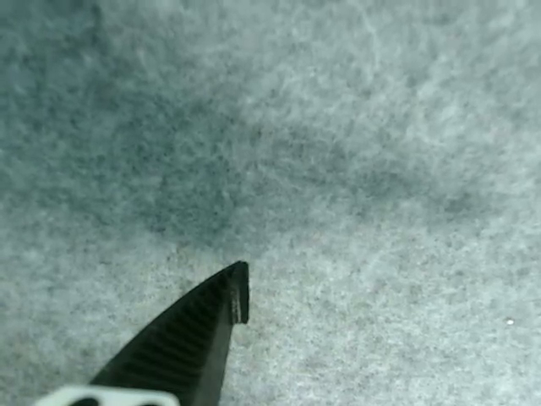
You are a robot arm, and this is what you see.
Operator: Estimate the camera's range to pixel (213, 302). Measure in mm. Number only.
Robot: 104
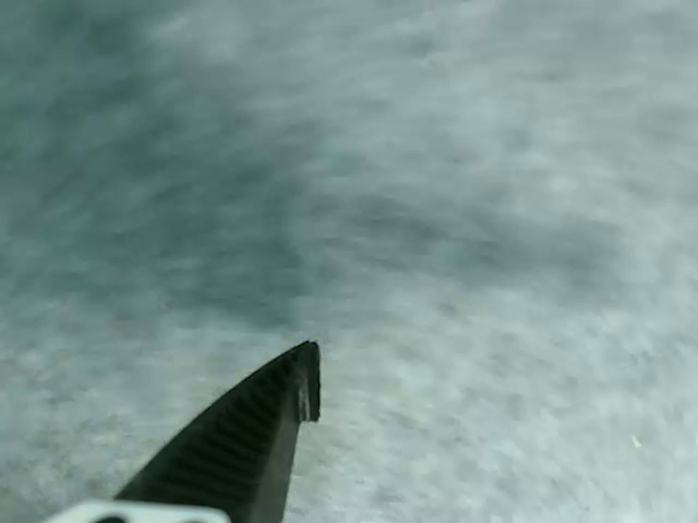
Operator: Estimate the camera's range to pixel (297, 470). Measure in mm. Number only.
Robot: 140
